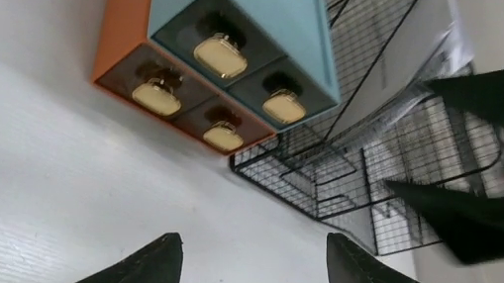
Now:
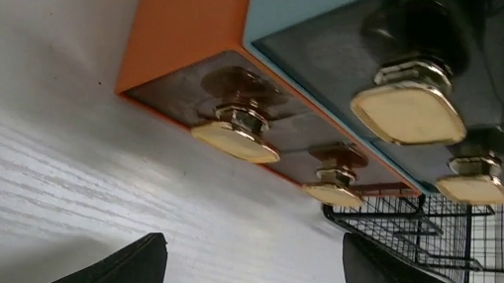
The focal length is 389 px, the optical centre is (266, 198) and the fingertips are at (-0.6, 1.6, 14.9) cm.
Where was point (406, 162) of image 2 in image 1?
[254, 106]
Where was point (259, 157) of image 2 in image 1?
[169, 109]
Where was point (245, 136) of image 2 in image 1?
[158, 90]
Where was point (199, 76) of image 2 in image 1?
[133, 66]
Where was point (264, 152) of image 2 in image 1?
[171, 104]
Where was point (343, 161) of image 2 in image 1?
[225, 119]
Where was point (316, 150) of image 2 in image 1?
[207, 111]
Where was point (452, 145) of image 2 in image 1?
[260, 82]
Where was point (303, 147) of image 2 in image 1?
[195, 105]
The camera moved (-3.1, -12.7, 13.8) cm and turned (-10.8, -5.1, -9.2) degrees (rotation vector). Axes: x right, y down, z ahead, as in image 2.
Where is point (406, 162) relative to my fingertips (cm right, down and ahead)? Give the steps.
Same point in image 1: (254, 106)
Lens distortion: small
Corrected for the turn = (254, 106) rotated by (10.8, 5.1, 9.2) degrees = (311, 26)
Disparity in y = 26 - 162 = -136 px
Pixels from centre = 26 - 198 = -172 px
Depth = (focal length * move down - pixels from centre * move ahead) / disparity = (389 * (-12.7) - (-172) * 13.8) / (-136) = (-4940.3 - (-2373.6)) / (-136) = -2566.7 / (-136) = 18.9 cm
Right of the camera = (x - centre x) * depth / focal length = (406 - 266) * 18.9 / 389 = 6.8 cm
Down from the camera = (y - centre y) * depth / focal length = (162 - 198) * 18.9 / 389 = -1.7 cm
From the fingertips = (right, down, depth) - fingertips = (6.8, -1.7, 18.9) - (-0.6, 1.6, 14.9) = (7.4, -3.3, 4.0) cm
Between the fingers? no
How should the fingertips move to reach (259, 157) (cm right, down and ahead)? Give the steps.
Same point in image 1: (169, 109)
Lens distortion: small
Corrected for the turn = (169, 109) rotated by (10.8, 5.1, 9.2) degrees = (222, 17)
Disparity in y = 17 - 157 = -140 px
Pixels from centre = 17 - 198 = -181 px
Depth = (focal length * move down - pixels from centre * move ahead) / disparity = (389 * (-12.7) - (-181) * 13.8) / (-140) = (-4940.3 - (-2497.8)) / (-140) = -2442.5 / (-140) = 17.4 cm
Right of the camera = (x - centre x) * depth / focal length = (259 - 266) * 17.4 / 389 = -0.3 cm
Down from the camera = (y - centre y) * depth / focal length = (157 - 198) * 17.4 / 389 = -1.8 cm
From the fingertips = (right, down, depth) - fingertips = (-0.3, -1.8, 17.4) - (-0.6, 1.6, 14.9) = (0.3, -3.4, 2.5) cm
Between the fingers? no
